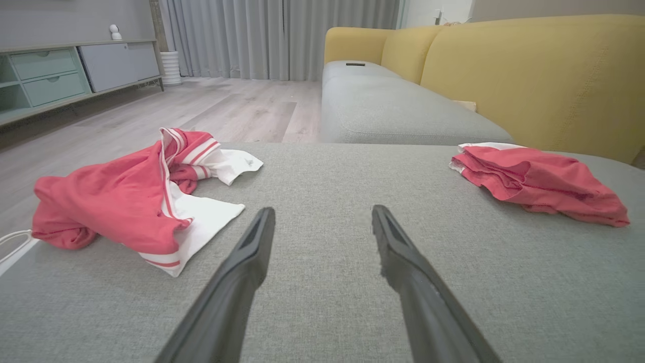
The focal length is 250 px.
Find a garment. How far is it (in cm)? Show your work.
Pixel: (122, 199)
Endpoints: (70, 174), (236, 216)
Apparent size = √((236 - 70)² + (216 - 174)²) = 171 px
True size ≈ 18.2 cm
Distance = focal length × true size / apparent size = 250 × 18.2 / 171 = 26.6 cm
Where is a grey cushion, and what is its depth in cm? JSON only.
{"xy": [540, 271], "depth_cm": 23.2}
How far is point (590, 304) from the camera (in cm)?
20.7
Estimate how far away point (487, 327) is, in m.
0.192
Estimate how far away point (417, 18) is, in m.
2.507
